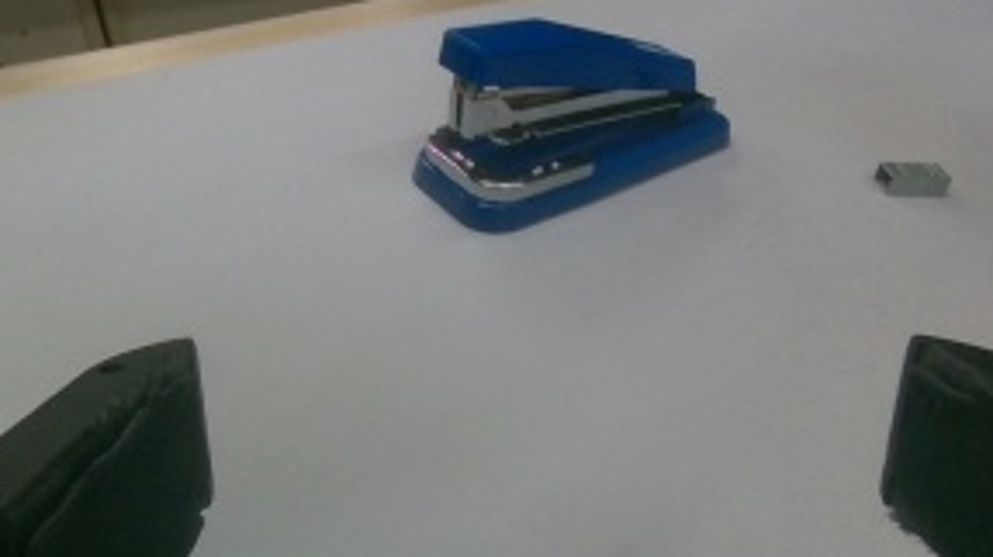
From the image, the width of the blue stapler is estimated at 62 mm.
